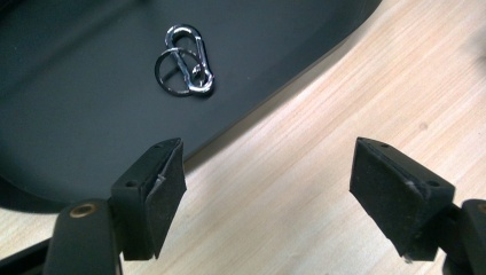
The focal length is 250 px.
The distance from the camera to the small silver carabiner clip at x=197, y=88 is 15.9 cm.
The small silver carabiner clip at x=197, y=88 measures 3.2 cm across.
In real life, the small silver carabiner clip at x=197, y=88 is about 4.8 cm long.
